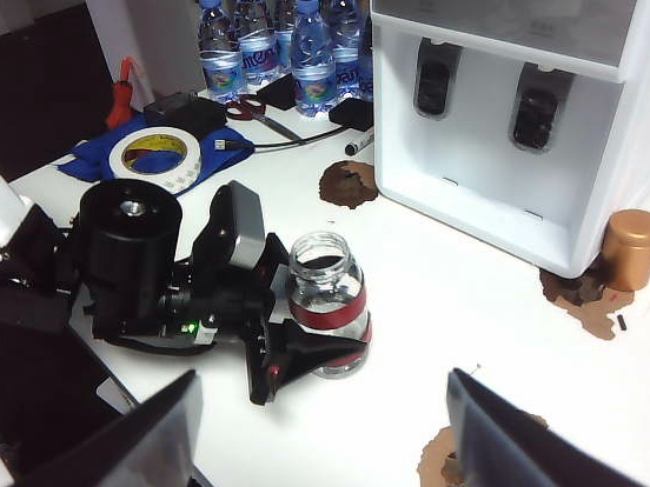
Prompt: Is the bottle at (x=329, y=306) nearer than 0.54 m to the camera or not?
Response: yep

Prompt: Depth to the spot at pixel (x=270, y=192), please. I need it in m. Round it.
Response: Roughly 0.68 m from the viewpoint.

